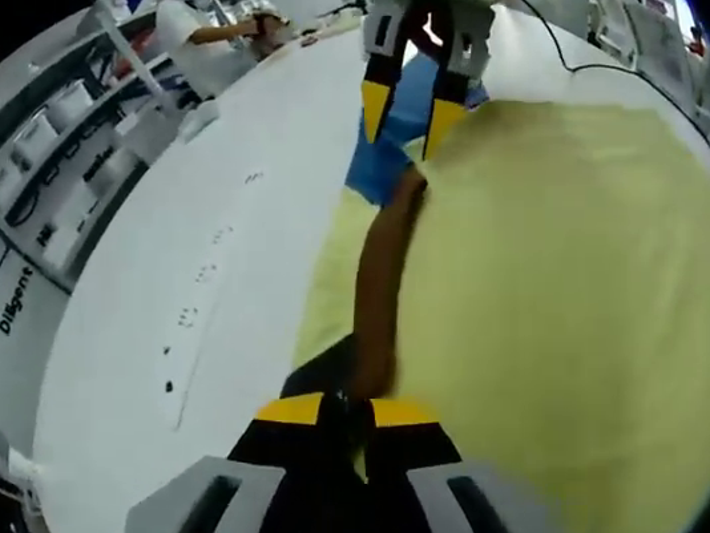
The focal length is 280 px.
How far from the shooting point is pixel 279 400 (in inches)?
3.70

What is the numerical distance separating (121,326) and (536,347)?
377 mm

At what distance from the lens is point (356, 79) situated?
0.38m

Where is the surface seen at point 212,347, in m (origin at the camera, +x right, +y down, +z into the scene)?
(-0.099, 0.057, 0.173)

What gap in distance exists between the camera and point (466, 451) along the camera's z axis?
93 mm

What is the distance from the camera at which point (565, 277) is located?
11.9 cm

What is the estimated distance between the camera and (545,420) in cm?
8.7

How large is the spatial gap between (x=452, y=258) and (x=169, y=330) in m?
0.23

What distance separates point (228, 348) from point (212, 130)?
567 millimetres

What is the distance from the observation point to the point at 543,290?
12.0 cm

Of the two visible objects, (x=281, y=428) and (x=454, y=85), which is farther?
(x=454, y=85)

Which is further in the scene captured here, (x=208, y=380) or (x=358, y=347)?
(x=208, y=380)

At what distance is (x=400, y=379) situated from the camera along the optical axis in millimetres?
122

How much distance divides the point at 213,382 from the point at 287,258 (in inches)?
3.95

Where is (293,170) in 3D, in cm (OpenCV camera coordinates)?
(-6.0, -9.5, 26.4)

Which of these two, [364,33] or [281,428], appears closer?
[281,428]

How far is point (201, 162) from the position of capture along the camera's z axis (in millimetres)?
413
